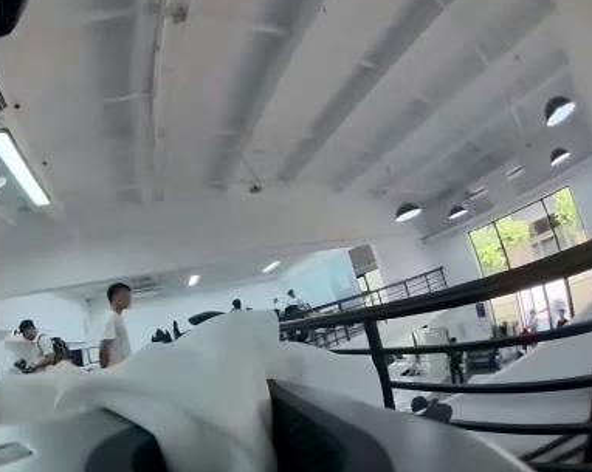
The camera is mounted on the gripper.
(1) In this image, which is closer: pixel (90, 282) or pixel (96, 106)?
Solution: pixel (96, 106)
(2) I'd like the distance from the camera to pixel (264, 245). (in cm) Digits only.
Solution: 439
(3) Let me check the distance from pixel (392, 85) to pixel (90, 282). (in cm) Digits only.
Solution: 547
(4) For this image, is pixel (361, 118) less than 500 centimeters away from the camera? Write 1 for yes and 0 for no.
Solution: 1
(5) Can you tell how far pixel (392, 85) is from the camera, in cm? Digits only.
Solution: 328
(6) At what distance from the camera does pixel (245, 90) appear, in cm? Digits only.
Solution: 266
